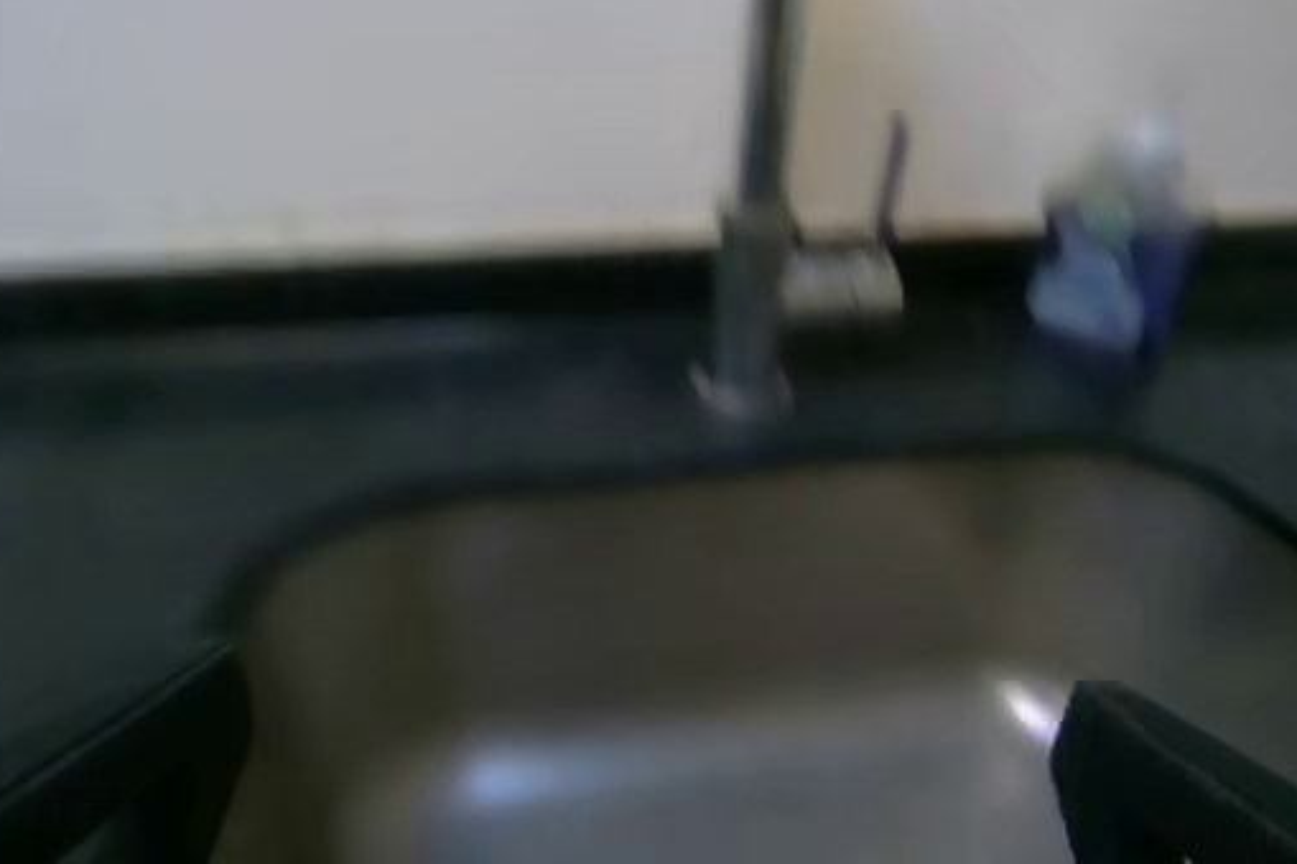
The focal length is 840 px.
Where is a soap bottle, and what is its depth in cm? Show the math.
Location: (1122, 210)
Edge pixels: (1090, 349), (1148, 117)
Span in pixels = √((1148 - 1090)² + (349 - 117)²) = 239 px
True span ≈ 12.3 cm
Distance = focal length · true span / span in pixels = 840 · 12.3 / 239 = 43.2 cm
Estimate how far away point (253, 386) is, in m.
0.41
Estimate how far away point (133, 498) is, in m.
0.34
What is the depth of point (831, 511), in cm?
40.0
